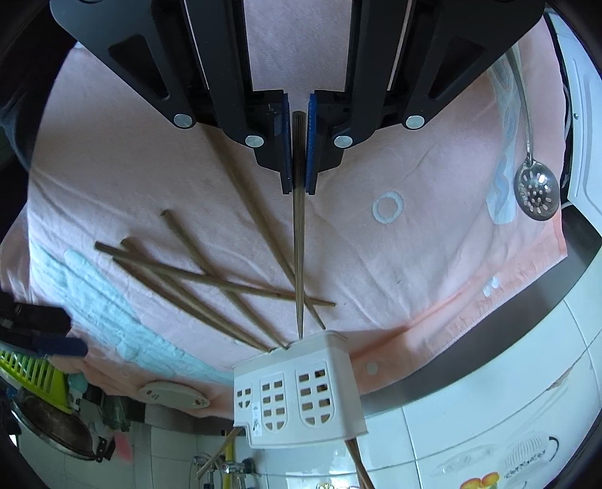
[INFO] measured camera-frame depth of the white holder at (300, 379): 25.6 cm.
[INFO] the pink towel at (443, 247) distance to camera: 20.1 cm.
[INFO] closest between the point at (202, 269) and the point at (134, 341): The point at (202, 269).
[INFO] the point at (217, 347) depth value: 28.7 cm.
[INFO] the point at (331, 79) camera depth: 10.2 cm.
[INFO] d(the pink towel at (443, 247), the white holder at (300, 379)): 22.5 cm.
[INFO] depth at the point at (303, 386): 24.7 cm.
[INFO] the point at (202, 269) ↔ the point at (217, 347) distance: 16.3 cm.
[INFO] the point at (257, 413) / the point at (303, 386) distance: 8.4 cm.
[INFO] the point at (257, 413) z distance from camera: 25.2 cm.
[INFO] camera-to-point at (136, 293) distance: 19.7 cm.
